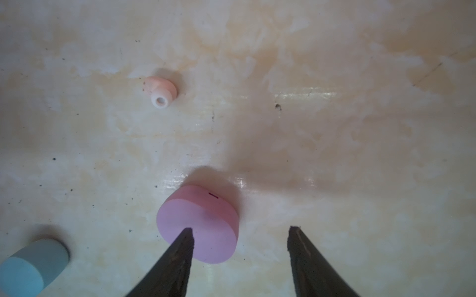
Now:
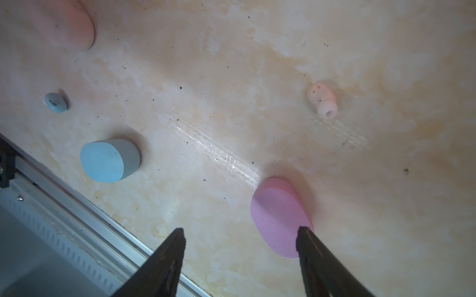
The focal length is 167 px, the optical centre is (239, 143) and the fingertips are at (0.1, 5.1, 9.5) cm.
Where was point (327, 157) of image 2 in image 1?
[209, 138]
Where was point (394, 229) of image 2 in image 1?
[308, 167]
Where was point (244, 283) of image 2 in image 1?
out of view
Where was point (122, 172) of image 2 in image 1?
[41, 277]
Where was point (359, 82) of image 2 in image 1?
[185, 54]
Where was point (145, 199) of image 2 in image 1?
[96, 284]
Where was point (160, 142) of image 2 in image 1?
[71, 220]
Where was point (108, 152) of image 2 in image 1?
[15, 265]
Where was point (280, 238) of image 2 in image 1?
[217, 245]
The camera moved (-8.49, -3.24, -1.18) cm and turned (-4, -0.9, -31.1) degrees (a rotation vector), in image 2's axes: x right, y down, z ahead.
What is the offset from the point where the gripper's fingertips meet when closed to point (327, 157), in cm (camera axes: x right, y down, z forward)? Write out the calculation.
In image 1: (209, 138)
Lens distortion: small
Without the rotation = (209, 138) rotated by (4, 0.9, 31.1) degrees = (221, 113)
Shift in x = 221 - 327 = -106 px
Pixels from centre = 221 - 239 = -18 px
Depth = (focal length × move right - pixels from centre × move ahead) / shift = (167 × (-8.49) - (-18) × (-1.18)) / (-106) = (-1417.83 - 21.24) / (-106) = -1439.07 / (-106) = 13.6 cm
Right of the camera = (x - centre x) × depth / focal length = (327 - 239) × 13.6 / 167 = 7.2 cm
Down from the camera = (y - centre y) × depth / focal length = (157 - 143) × 13.6 / 167 = 1.1 cm
From the fingertips = (right, down, depth) - fingertips = (7.2, 1.1, 13.6) - (0.1, 5.1, 9.5) = (7.1, -4.0, 4.1) cm
Would the fingertips close on that exact spot? no
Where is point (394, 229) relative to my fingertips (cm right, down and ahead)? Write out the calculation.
In image 1: (308, 167)
Lens distortion: small
Without the rotation = (308, 167) rotated by (4, 0.9, 31.1) degrees = (291, 188)
Shift in x = 291 - 394 = -103 px
Pixels from centre = 291 - 239 = 52 px
Depth = (focal length × move right - pixels from centre × move ahead) / shift = (167 × (-8.49) - 52 × (-1.18)) / (-103) = (-1417.83 - (-61.36)) / (-103) = -1356.47 / (-103) = 13.2 cm
Right of the camera ≈ 12.3 cm
Down from the camera ≈ 6.4 cm
From the fingertips = (right, down, depth) - fingertips = (12.3, 6.4, 13.2) - (0.1, 5.1, 9.5) = (12.2, 1.3, 3.7) cm
Would the fingertips close on that exact spot? no
